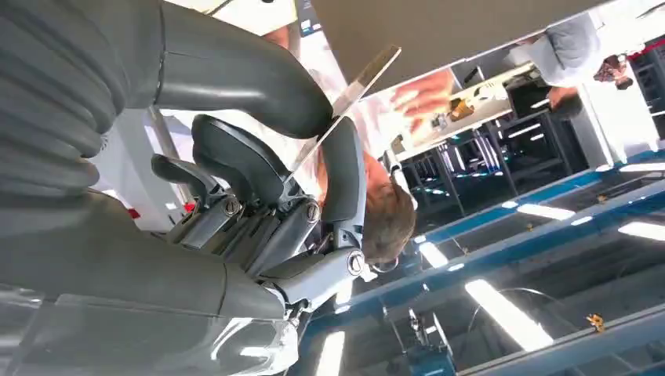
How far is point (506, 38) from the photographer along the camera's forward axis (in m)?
0.36

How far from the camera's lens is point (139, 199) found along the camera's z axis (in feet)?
4.37

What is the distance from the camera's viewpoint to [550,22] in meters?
0.36

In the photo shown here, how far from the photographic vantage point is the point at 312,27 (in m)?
0.62

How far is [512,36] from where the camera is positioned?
0.36 metres

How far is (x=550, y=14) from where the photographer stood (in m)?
0.37

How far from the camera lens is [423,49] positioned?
37.1 cm
